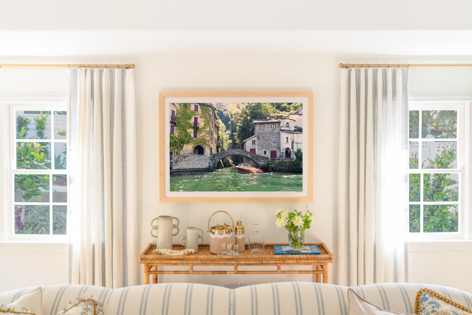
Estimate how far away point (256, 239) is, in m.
2.348
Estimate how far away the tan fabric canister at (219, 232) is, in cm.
222.9
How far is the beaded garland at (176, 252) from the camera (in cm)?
220.3
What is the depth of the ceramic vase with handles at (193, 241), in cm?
227.3
